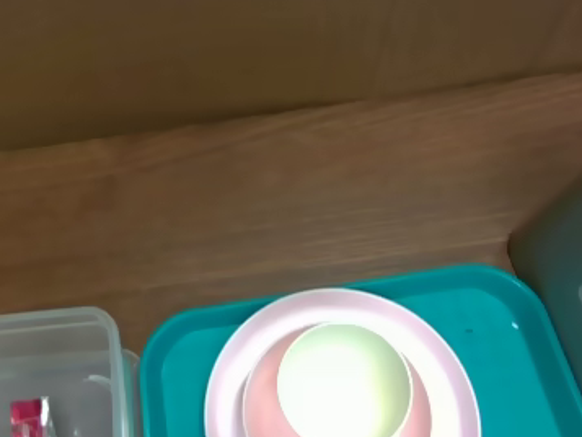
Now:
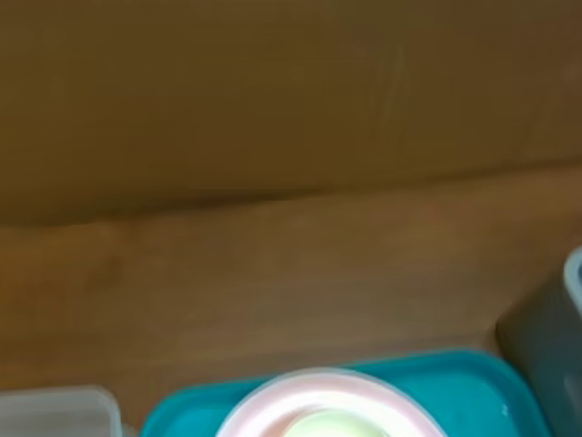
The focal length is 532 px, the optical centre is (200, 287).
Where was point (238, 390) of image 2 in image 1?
[241, 310]
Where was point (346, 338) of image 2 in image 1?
[352, 255]
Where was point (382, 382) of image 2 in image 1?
[390, 302]
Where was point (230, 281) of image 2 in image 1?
[231, 199]
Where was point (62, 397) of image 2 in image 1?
[58, 316]
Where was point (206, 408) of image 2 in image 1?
[208, 330]
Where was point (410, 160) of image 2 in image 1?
[422, 64]
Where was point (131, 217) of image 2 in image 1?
[125, 135]
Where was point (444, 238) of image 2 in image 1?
[457, 149]
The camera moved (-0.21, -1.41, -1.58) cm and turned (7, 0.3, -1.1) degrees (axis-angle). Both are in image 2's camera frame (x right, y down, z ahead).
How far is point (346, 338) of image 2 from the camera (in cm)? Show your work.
In image 1: (352, 255)
Lens distortion: small
With the camera's turn undone = (352, 255) rotated by (-7, -0.3, 1.1) degrees = (349, 323)
Disparity in y = 323 − 338 = -15 px
Pixels from centre = 323 − 287 = 36 px
Depth = (focal length × move down − pixels from centre × move ahead) / disparity = (532 × (-1.41) − 36 × (-1.58)) / (-15) = (-750.12 − (-56.88)) / (-15) = -693.24 / (-15) = 46.2 cm
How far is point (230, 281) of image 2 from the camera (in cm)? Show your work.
In image 1: (231, 199)
Lens distortion: small
With the camera's turn undone = (231, 199) rotated by (-7, -0.3, 1.1) degrees = (229, 265)
Disparity in y = 265 − 281 = -16 px
Pixels from centre = 265 − 287 = -22 px
Depth = (focal length × move down − pixels from centre × move ahead) / disparity = (532 × (-1.41) − (-22) × (-1.58)) / (-16) = (-750.12 − 34.76) / (-16) = -784.88 / (-16) = 49.1 cm
